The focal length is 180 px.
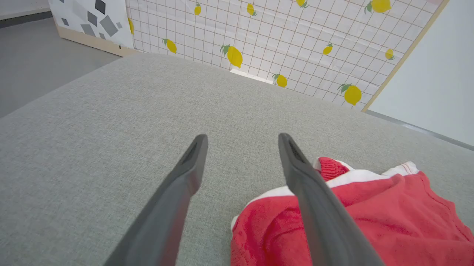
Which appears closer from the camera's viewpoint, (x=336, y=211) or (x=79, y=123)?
(x=336, y=211)

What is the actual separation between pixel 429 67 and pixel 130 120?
1.245 m

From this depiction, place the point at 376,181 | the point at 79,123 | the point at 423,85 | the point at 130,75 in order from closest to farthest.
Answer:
the point at 376,181 < the point at 79,123 < the point at 130,75 < the point at 423,85

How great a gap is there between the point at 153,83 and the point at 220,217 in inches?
9.68

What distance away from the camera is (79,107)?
0.789 feet

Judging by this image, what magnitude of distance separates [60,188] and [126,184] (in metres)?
0.056

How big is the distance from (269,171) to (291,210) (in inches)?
2.68

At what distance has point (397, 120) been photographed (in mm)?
1002

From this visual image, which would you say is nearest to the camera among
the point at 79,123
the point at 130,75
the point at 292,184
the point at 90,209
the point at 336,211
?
the point at 336,211

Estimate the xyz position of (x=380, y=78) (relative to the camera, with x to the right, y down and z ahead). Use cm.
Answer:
(62.1, -19.9, 74.8)

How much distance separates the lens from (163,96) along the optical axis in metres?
0.283

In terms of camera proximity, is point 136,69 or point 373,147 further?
point 136,69

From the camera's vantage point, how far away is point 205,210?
16.7cm

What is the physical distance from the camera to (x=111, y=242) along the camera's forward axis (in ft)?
0.453

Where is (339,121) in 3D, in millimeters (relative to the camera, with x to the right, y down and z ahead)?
(190, -8, 325)

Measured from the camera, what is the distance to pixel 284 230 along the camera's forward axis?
13.7 cm

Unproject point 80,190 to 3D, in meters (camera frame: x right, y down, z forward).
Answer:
(-0.141, 0.060, 0.161)

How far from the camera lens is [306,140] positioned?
0.262 m

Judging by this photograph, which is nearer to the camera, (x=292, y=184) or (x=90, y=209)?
(x=292, y=184)

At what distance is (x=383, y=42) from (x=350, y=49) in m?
0.115

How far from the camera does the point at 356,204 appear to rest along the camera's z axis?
0.538 feet

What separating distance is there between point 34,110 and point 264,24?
762mm

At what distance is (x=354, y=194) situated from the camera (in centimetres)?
16.9
